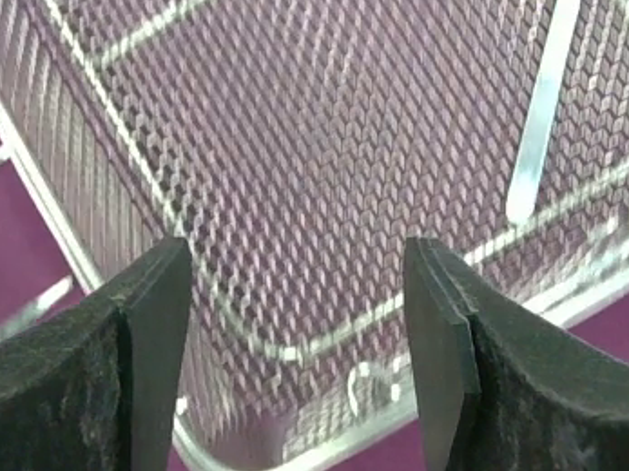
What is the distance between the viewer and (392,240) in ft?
0.992

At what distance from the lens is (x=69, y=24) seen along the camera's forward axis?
1.014 feet

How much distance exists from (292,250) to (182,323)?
6.78 inches

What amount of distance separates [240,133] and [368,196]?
62mm

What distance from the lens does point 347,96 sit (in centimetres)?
30.0

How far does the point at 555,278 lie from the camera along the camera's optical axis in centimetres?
23.9

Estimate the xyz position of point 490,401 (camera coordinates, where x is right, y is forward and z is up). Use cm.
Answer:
(1.9, 7.8, -1.8)

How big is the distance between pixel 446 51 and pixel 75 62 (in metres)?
0.162

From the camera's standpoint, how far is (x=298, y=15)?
300mm

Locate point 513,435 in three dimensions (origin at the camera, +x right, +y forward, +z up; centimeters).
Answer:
(1.9, 6.8, -1.9)

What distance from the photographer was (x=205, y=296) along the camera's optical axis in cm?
30.6

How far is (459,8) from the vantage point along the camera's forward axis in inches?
11.50

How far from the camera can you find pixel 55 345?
0.303ft

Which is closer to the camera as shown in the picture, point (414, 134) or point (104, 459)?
point (104, 459)

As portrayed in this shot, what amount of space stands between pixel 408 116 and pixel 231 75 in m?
0.079

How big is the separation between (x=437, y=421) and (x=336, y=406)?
15.7 cm

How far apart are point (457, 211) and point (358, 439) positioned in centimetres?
10.6

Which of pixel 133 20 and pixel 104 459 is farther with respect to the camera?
pixel 133 20

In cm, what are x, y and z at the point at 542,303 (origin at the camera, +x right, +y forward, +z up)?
(7.4, 23.3, -2.2)

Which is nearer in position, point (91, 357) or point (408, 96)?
point (91, 357)

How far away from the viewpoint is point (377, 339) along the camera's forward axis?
0.304 meters
